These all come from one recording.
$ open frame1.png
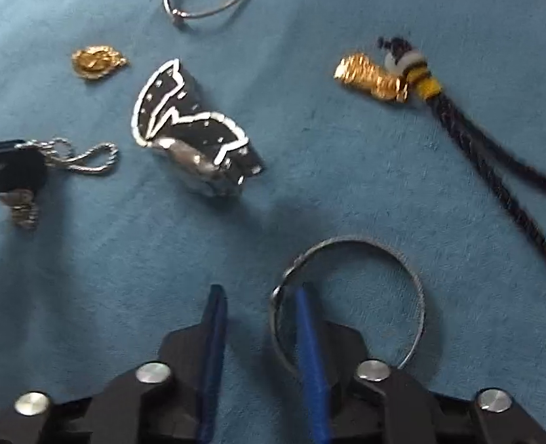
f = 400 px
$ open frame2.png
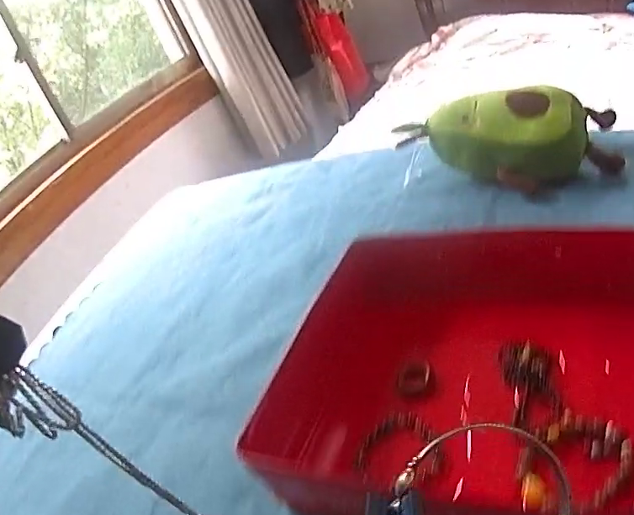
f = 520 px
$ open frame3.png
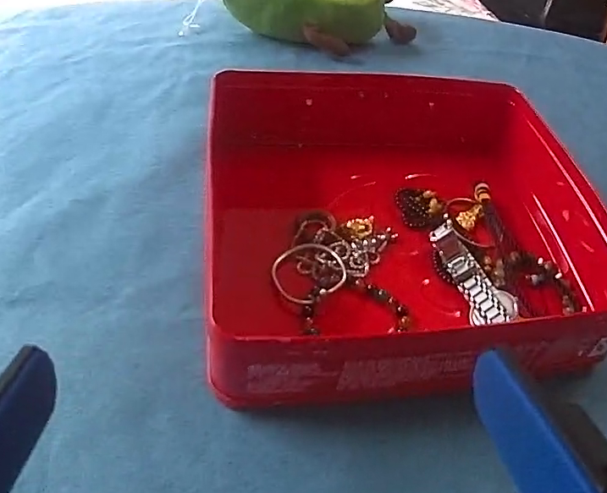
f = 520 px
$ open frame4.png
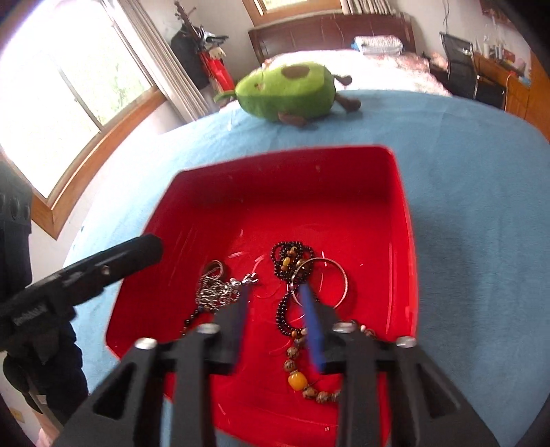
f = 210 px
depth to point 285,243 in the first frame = 13.5cm
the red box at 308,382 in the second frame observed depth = 39.5cm
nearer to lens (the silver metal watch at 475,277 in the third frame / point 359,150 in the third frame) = The silver metal watch at 475,277 in the third frame
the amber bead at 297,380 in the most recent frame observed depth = 13.8cm
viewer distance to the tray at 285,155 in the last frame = 19.6cm
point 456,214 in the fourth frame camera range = 16.3cm
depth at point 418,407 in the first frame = 6.9cm
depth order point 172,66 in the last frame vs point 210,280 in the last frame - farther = Point 172,66 in the last frame
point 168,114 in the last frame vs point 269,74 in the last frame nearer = Point 269,74 in the last frame
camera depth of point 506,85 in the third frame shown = 40.1cm
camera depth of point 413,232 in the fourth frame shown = 17.4cm
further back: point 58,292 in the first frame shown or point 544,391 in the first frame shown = Point 58,292 in the first frame shown
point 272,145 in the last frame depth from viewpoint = 32.4cm
